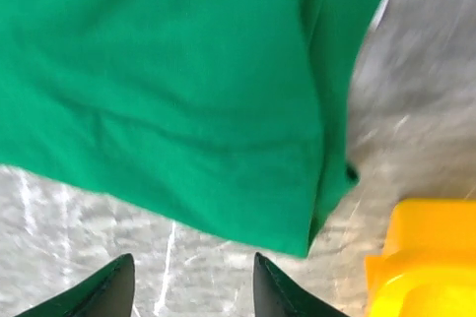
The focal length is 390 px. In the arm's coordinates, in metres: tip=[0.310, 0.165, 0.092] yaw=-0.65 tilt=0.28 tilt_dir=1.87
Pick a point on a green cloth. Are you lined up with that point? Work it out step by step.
Green cloth: pixel (188, 99)
Where the gripper would land: (220, 186)
Offset right in the image ≈ -0.016 m
Offset up in the image ≈ 0.039 m
Image right, in the arm's axes = (cos(yaw), sin(yaw)) = (cos(-0.65), sin(-0.65)) = (0.796, -0.605)
Image up, in the arm's axes = (-sin(yaw), cos(yaw)) = (0.605, 0.796)
Move = offset right * image right + offset up * image up = -0.016 * (0.796, -0.605) + 0.039 * (0.605, 0.796) = (0.011, 0.041) m
New position = tip + move = (0.310, 0.165) + (0.011, 0.041) = (0.321, 0.206) m
Length of the move = sqrt(0.011^2 + 0.041^2) = 0.042 m
Lined up (within 0.02 m)? 0.042 >= 0.02, so no
